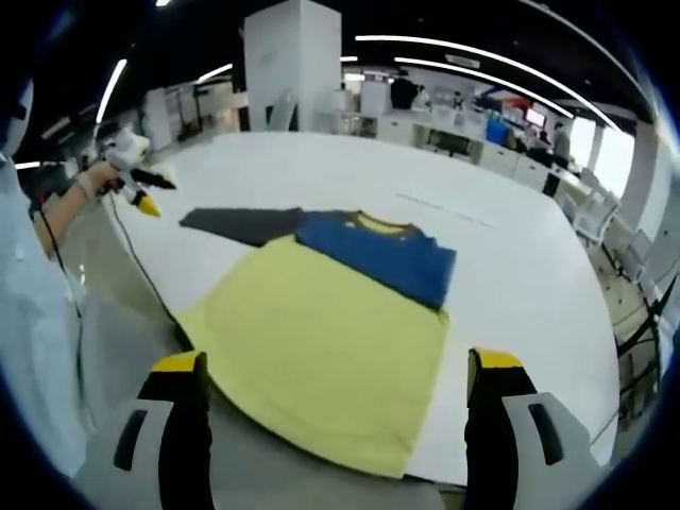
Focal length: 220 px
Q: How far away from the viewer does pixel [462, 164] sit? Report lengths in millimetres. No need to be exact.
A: 897 mm
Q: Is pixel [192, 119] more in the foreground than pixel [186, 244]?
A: no
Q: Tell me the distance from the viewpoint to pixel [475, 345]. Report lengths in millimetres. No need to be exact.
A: 261 mm
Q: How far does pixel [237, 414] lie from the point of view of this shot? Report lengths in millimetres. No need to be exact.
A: 197 mm
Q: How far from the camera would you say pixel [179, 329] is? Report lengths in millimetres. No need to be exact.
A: 274 mm
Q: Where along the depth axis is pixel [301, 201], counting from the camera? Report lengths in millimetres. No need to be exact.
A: 565 mm
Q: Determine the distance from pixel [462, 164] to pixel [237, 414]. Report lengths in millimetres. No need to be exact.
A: 1187 mm
